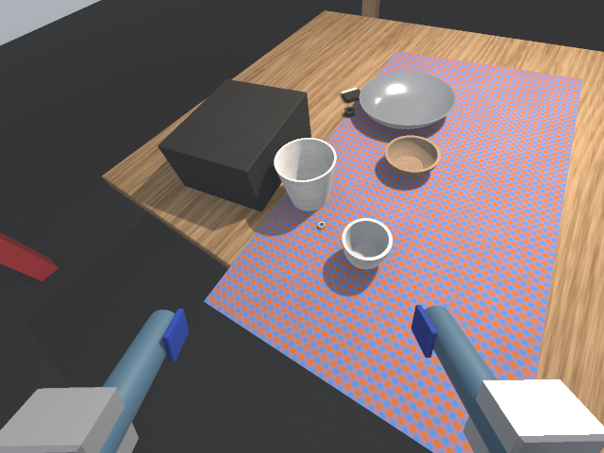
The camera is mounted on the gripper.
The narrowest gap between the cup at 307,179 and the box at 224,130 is 0.6 inches.
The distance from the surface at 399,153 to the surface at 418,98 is 6.5 inches.
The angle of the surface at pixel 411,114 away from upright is 90 deg.
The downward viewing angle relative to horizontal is 56 deg.
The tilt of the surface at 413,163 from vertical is 90 deg.
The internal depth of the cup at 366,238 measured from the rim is 1.7 inches.
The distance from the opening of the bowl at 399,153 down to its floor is 1.0 inches.
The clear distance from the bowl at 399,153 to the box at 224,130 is 5.6 inches.
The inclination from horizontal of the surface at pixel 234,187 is 90 deg.
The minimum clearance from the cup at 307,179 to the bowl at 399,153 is 3.6 inches.
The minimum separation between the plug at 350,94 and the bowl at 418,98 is 0.8 inches.
